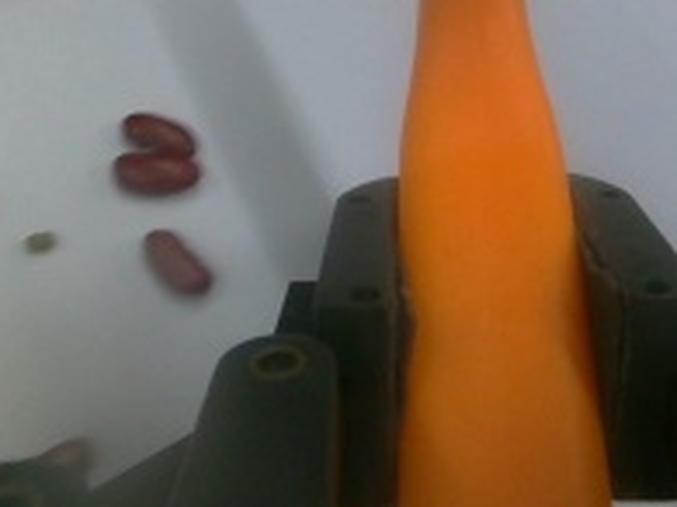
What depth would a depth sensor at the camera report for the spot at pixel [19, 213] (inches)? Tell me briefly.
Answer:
Approximately 6.1in.
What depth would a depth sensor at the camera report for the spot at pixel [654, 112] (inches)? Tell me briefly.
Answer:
Approximately 7.5in.
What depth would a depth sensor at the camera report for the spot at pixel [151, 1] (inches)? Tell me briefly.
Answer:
Approximately 7.2in.
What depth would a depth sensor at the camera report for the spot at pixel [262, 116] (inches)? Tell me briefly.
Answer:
Approximately 6.8in.
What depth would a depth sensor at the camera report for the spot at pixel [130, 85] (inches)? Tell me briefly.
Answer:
Approximately 6.7in.
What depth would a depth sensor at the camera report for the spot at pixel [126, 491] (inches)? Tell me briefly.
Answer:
Approximately 2.6in.
